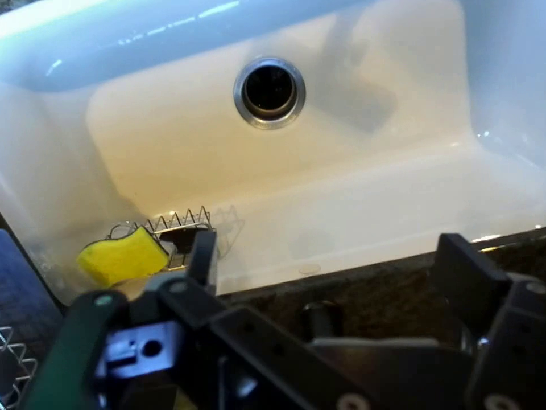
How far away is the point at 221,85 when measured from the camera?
658mm

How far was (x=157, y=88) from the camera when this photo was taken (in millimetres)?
654

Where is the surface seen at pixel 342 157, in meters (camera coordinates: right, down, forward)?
(0.117, -0.081, 0.718)

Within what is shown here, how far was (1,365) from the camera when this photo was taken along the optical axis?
0.490 m

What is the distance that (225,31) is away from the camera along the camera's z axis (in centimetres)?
61.6

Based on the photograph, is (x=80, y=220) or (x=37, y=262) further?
(x=80, y=220)

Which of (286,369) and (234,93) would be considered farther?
(234,93)

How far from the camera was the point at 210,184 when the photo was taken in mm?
737

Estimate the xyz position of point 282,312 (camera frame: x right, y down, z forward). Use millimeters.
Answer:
(13, 150, 585)

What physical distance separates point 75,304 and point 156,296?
0.80 inches

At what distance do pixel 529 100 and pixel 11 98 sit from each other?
710mm

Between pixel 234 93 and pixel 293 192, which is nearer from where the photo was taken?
pixel 234 93

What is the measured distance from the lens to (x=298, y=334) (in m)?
0.607

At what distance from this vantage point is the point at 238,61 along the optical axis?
642 millimetres

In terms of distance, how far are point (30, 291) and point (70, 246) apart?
98 millimetres

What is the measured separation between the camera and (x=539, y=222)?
550 mm

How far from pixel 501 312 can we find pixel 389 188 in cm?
59.8
